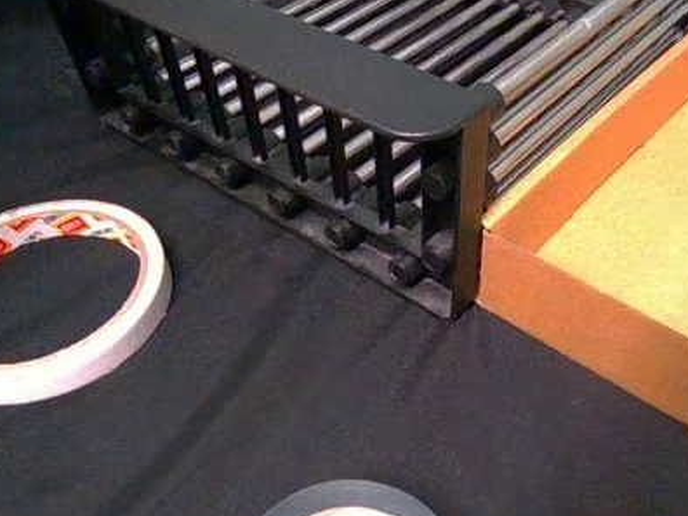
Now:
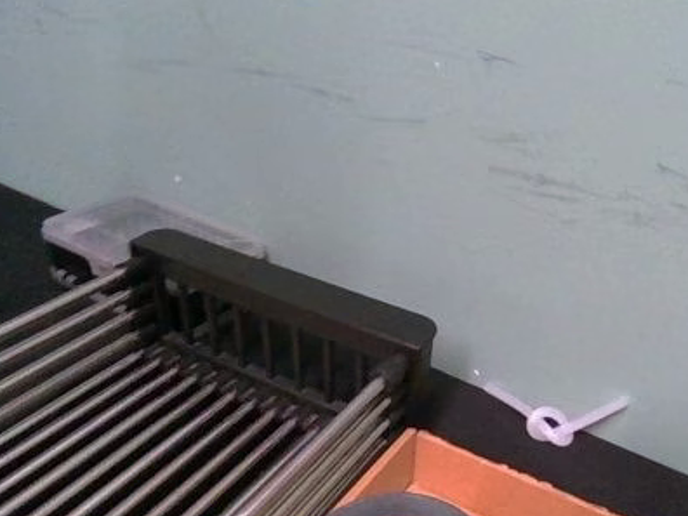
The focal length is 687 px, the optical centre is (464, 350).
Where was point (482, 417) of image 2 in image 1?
out of view
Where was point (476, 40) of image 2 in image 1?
out of view
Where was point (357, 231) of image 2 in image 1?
out of view
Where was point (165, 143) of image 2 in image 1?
out of view
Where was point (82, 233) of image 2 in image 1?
out of view
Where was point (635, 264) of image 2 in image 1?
out of view
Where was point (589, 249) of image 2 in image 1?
out of view
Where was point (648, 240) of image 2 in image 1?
out of view
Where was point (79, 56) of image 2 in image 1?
out of view
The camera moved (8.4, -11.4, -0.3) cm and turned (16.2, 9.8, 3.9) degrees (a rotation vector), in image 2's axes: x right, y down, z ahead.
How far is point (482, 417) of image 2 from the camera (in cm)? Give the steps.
Same point in image 1: out of view, so can't triangulate
Estimated depth ≈ 46.5 cm
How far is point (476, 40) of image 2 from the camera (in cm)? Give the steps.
Same point in image 1: out of view, so can't triangulate
Estimated depth ≈ 37.4 cm
